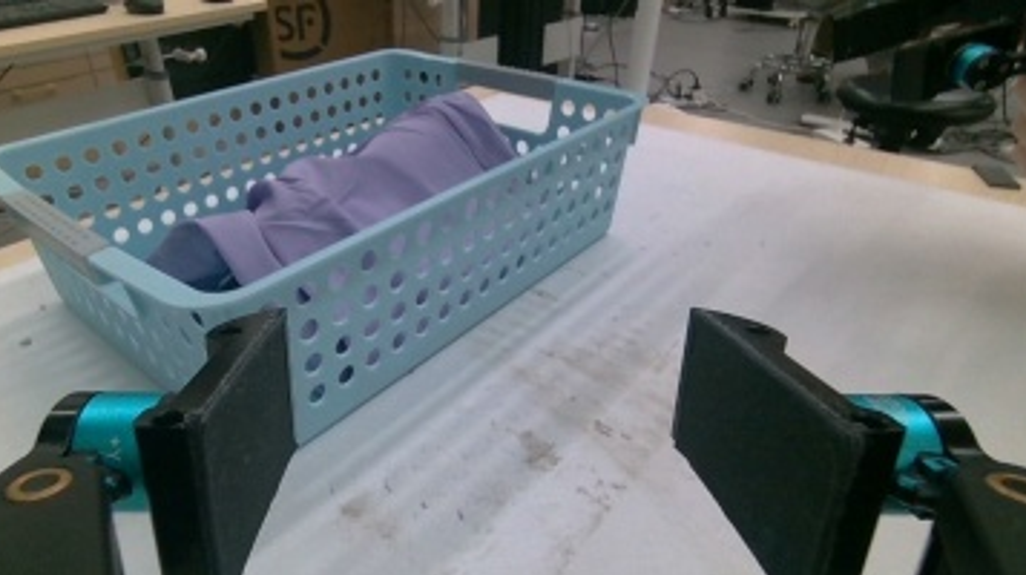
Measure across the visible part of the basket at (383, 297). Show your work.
Physical size ~ 29.9 cm
Edge pixels: (79, 312), (620, 175)
Size in pixels = sqrt((620 - 79)**2 + (312 - 175)**2) = 558 px
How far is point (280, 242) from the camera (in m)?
0.273
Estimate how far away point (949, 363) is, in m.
0.291
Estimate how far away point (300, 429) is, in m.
0.246
